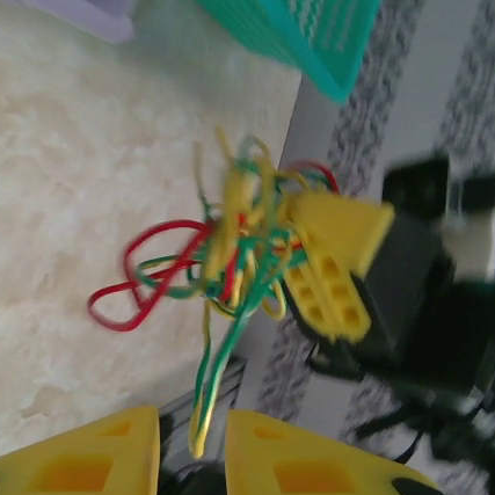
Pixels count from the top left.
From the fingertips, how far forward (along the gripper axis) is the teal basket at (321, 28)?
Roughly 16.2 inches
How far would my fingertips travel in a straight line to get to the lilac basket at (97, 7)?
Roughly 6.7 inches
Give the lateral move that would center the gripper on the teal basket at (321, 28).
Right by 4.7 inches
